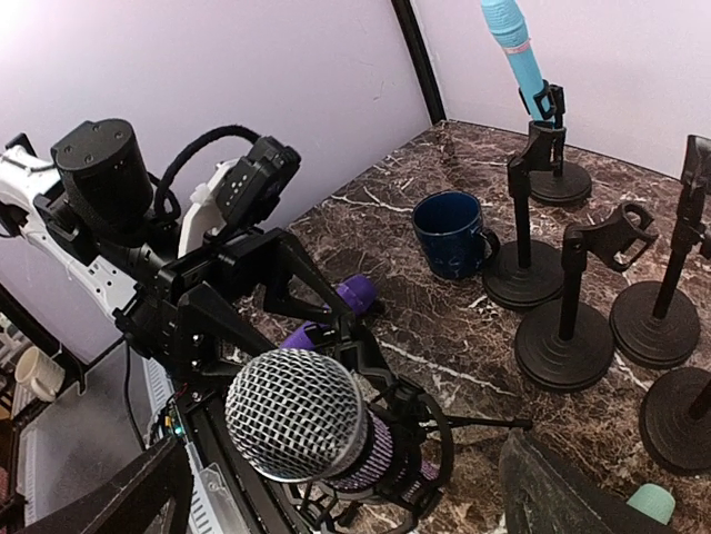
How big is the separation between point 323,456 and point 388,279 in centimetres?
42.7

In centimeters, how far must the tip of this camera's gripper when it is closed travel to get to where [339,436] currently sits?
2.3

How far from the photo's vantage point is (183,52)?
549mm

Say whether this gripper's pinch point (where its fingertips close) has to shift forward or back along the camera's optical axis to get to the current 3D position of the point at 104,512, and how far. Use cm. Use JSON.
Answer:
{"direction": "back", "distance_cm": 4.0}

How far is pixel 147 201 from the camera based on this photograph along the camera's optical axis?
24.0 cm

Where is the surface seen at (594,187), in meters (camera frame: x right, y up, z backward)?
(0.394, 0.127, -0.504)

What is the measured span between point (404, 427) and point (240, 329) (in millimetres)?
102

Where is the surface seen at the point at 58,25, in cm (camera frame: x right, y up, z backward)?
(-46.6, 39.4, -40.7)

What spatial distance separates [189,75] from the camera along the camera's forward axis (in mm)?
572

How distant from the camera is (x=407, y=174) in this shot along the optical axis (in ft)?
2.373

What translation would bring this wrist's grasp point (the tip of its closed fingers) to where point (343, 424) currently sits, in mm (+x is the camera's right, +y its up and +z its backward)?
(-1, 1, -24)

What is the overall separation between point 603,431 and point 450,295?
0.251 metres

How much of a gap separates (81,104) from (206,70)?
0.748ft

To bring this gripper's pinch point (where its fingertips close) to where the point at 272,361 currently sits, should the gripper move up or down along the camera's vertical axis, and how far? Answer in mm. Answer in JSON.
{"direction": "up", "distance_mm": 20}

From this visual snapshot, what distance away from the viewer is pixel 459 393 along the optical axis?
0.371 m

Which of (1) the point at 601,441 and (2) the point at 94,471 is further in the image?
(2) the point at 94,471

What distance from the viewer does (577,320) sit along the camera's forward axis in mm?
350

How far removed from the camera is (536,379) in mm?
336

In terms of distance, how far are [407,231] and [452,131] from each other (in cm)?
34.1

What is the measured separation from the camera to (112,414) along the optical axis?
1.731 ft

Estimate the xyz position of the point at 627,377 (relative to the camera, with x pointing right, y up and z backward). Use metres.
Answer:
(0.284, -0.110, -0.300)

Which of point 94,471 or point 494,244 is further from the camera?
point 94,471

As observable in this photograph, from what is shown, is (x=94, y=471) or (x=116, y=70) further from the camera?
(x=116, y=70)

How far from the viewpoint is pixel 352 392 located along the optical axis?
125 mm

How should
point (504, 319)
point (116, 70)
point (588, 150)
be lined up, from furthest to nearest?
point (588, 150) → point (116, 70) → point (504, 319)

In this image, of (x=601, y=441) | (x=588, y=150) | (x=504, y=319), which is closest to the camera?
(x=601, y=441)

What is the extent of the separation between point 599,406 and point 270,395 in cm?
33.6
